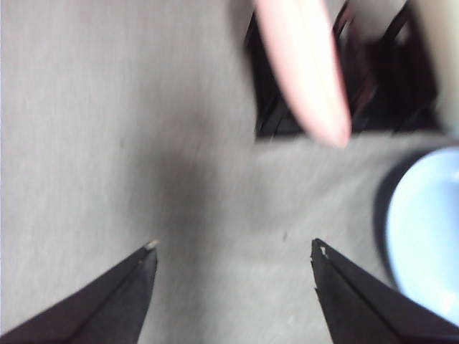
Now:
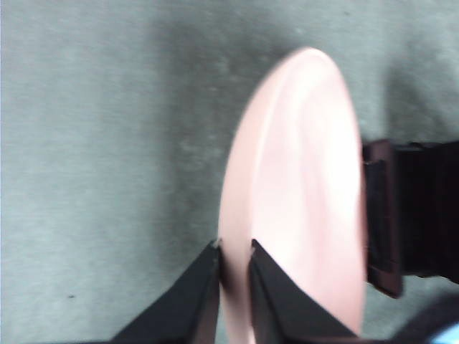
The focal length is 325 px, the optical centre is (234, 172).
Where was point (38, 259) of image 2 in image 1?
[97, 117]
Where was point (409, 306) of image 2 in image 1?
[391, 158]
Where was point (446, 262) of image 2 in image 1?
[410, 107]
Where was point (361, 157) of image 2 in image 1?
[333, 37]
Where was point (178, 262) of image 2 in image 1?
[206, 123]
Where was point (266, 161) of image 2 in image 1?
out of view
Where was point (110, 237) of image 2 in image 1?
[152, 104]
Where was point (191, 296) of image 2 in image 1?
on the gripper
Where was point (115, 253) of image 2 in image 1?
[157, 115]
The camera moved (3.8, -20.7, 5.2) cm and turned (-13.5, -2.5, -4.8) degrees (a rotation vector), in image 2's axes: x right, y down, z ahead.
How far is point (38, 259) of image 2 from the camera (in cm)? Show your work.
Match in image 1: (97, 117)
Lens distortion: small
Without the rotation = (97, 117) rotated by (13.5, 2.5, 4.8) degrees = (113, 23)
Parallax in y = 23 − 259 = -236 px
Pixels from centre = 23 − 172 = -149 px
Depth = (focal length × move down − pixels from centre × move ahead) ÷ parallax = (325 × (-20.7) − (-149) × 5.2) ÷ (-236) = (-6727.5 − (-774.8)) ÷ (-236) = -5952.7 ÷ (-236) = 25.2 cm
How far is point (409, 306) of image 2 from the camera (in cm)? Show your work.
Match in image 1: (391, 158)
Lens distortion: small
Without the rotation = (391, 158) rotated by (13.5, 2.5, 4.8) degrees = (419, 93)
Parallax in y = 93 − 306 = -213 px
Pixels from centre = 93 − 172 = -79 px
Depth = (focal length × move down − pixels from centre × move ahead) ÷ parallax = (325 × (-20.7) − (-79) × 5.2) ÷ (-213) = (-6727.5 − (-410.8)) ÷ (-213) = -6316.7 ÷ (-213) = 29.7 cm
